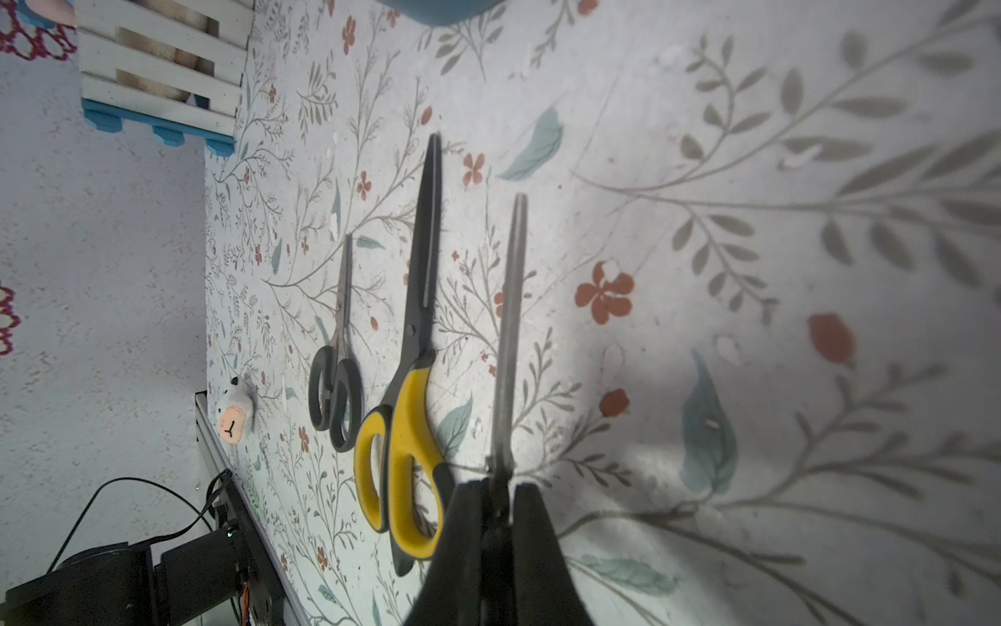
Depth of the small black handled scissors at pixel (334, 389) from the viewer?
8.1 inches
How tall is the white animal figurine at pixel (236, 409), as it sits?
1.0 inches
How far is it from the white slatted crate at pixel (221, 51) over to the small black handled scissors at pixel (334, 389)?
12.4 inches
